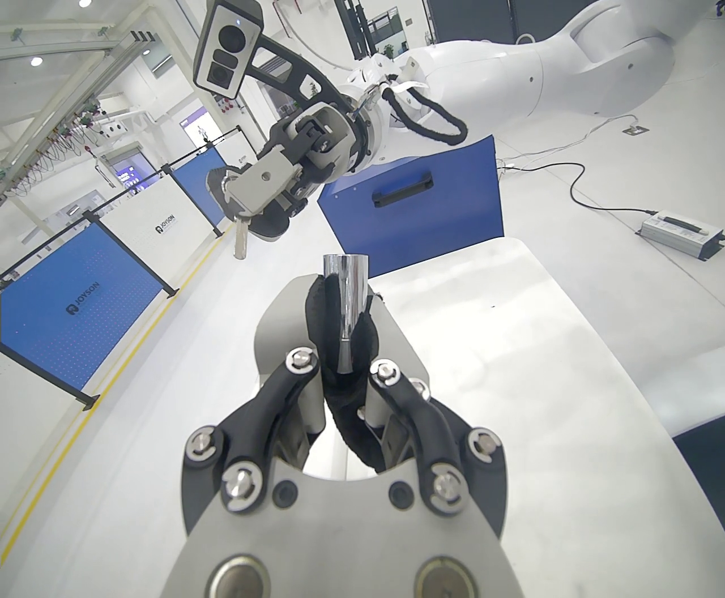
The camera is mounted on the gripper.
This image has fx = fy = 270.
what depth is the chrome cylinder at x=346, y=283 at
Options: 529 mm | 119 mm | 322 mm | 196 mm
119 mm
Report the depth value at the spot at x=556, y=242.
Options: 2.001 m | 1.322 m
1.322 m
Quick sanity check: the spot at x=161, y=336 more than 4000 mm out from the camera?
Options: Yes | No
No
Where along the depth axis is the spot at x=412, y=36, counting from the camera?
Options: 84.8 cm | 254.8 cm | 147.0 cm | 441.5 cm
441.5 cm
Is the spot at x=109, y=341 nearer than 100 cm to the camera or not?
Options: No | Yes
No
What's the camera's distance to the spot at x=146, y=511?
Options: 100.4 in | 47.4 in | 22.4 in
47.4 in
